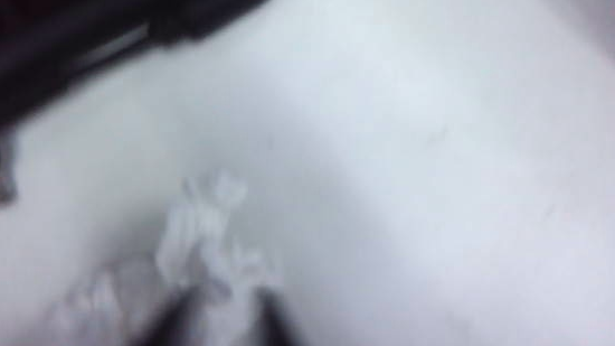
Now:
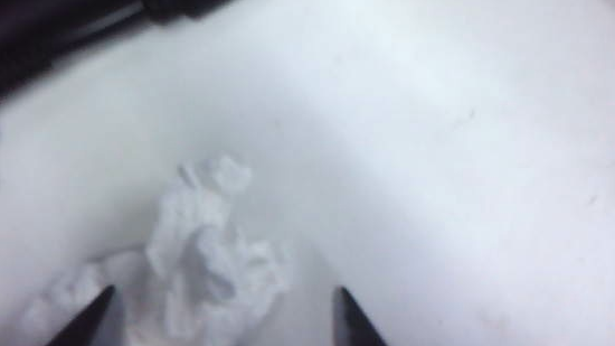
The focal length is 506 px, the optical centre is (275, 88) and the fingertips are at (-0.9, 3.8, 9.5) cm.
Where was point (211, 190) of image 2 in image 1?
[211, 204]
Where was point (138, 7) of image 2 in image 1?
[144, 31]
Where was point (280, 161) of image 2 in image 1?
[272, 176]
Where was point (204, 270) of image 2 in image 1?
[205, 276]
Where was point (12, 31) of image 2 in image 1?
[32, 56]
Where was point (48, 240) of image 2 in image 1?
[66, 248]
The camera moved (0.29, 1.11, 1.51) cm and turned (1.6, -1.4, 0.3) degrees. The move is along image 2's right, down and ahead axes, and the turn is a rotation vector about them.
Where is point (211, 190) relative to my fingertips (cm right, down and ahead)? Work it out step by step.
Match in image 1: (211, 204)
Lens distortion: small
Corrected for the turn = (211, 204) rotated by (-1.6, 1.4, -0.3) degrees = (224, 219)
Shift in y = 219 - 190 = 29 px
Pixels from centre = 219 - 88 = 131 px
Depth = (focal length · move down - pixels from centre · move ahead) / shift = (506 · 1.11 - 131 · 1.51) / 29 = (561.66 - 197.81) / 29 = 363.85 / 29 = 12.5 cm
Right of the camera = (x - centre x) · depth / focal length = (211 - 275) · 12.5 / 506 = -1.6 cm
Down from the camera = (y - centre y) · depth / focal length = (190 - 88) · 12.5 / 506 = 2.5 cm
From the fingertips = (right, down, depth) - fingertips = (-1.6, 2.5, 12.5) - (-0.9, 3.8, 9.5) = (-0.7, -1.3, 3.0) cm
Between the fingers? no
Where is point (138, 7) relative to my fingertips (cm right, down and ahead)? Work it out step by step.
Match in image 1: (144, 31)
Lens distortion: small
Corrected for the turn = (144, 31) rotated by (-1.6, 1.4, -0.3) degrees = (157, 46)
Shift in y = 46 - 7 = 39 px
Pixels from centre = 46 - 88 = -42 px
Depth = (focal length · move down - pixels from centre · move ahead) / shift = (506 · 1.11 - (-42) · 1.51) / 39 = (561.66 - (-63.42)) / 39 = 625.08 / 39 = 16.0 cm
Right of the camera = (x - centre x) · depth / focal length = (138 - 275) · 16.0 / 506 = -4.3 cm
Down from the camera = (y - centre y) · depth / focal length = (7 - 88) · 16.0 / 506 = -2.6 cm
From the fingertips = (right, down, depth) - fingertips = (-4.3, -2.6, 16.0) - (-0.9, 3.8, 9.5) = (-3.4, -6.4, 6.5) cm
Between the fingers? no
